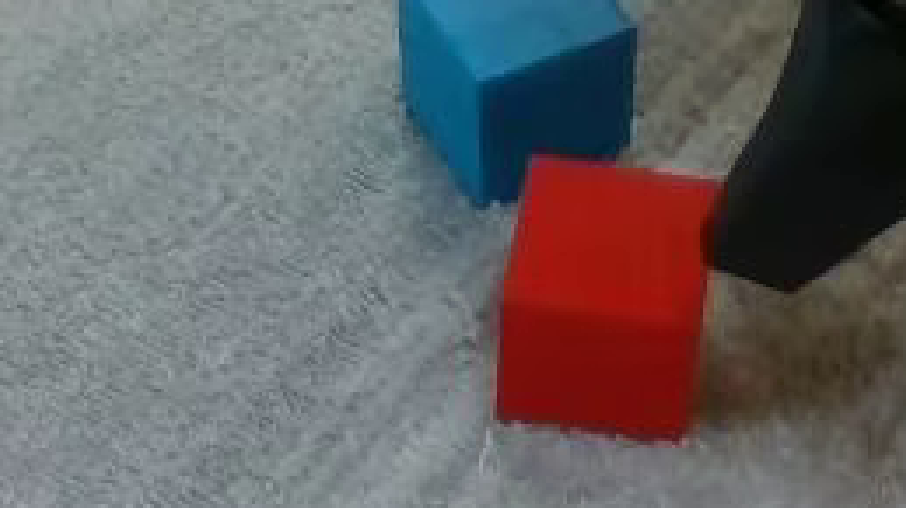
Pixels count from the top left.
<question>Could you tell me the width of the red cube at (606, 299)?</question>
<answer>Around 39 mm</answer>
<question>Distance of the red cube at (606, 299) from the lens?</question>
<answer>Around 408 mm</answer>
